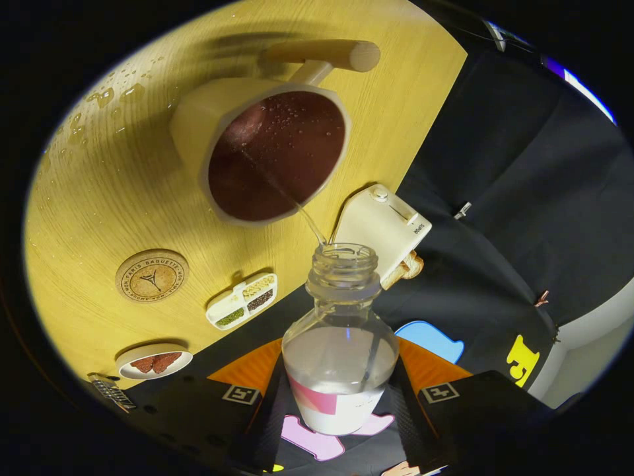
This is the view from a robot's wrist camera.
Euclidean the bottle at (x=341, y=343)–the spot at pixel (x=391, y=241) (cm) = 29.7
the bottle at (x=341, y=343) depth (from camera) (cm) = 8.8
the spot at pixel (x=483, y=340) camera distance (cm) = 58.0
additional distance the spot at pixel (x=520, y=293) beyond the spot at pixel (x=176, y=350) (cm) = 42.8
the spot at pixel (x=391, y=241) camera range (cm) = 35.6
